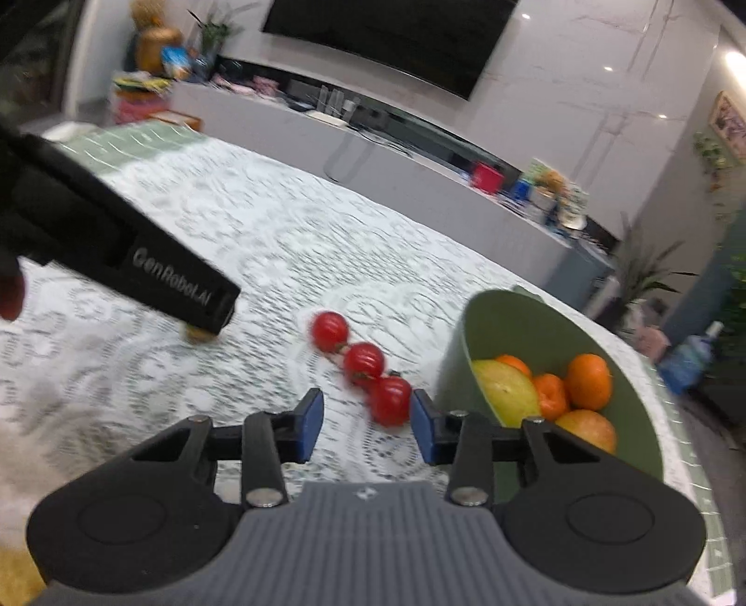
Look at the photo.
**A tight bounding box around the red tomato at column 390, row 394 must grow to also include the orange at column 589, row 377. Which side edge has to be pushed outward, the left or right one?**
Right.

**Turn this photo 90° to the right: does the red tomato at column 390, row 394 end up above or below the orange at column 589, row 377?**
Above.

